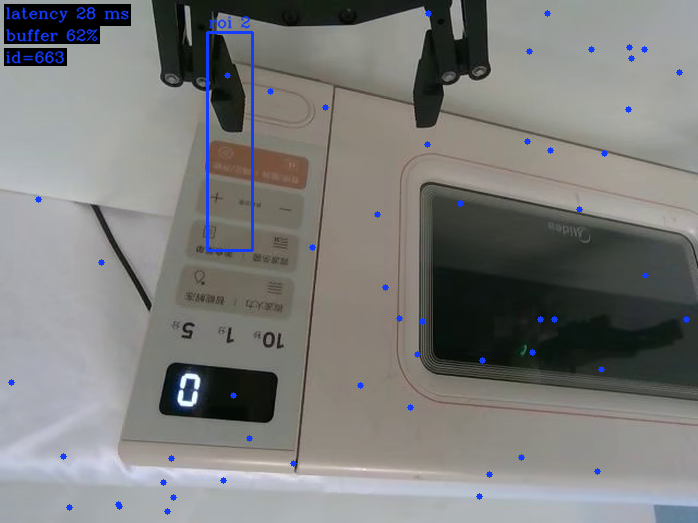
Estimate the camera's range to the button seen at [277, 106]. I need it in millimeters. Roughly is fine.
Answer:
approx. 277mm
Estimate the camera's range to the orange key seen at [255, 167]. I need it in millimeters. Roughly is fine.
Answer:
approx. 257mm
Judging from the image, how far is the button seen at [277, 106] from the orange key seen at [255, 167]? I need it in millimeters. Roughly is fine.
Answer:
approx. 49mm
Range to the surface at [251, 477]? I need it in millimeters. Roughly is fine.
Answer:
approx. 444mm
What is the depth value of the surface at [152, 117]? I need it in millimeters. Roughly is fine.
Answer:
approx. 358mm
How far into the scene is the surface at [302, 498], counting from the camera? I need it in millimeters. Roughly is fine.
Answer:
approx. 497mm
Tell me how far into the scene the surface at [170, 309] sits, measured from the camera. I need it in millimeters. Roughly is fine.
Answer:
approx. 217mm
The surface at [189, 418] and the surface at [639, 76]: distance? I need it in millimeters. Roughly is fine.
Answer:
approx. 345mm
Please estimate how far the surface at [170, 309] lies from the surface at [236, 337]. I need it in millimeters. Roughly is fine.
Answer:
approx. 36mm
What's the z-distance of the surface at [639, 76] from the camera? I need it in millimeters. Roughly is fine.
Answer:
approx. 285mm
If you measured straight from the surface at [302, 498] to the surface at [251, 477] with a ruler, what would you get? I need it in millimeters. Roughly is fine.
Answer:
approx. 88mm
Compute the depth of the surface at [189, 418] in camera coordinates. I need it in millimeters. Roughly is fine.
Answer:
approx. 201mm
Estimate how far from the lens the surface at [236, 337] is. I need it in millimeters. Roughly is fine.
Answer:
approx. 219mm
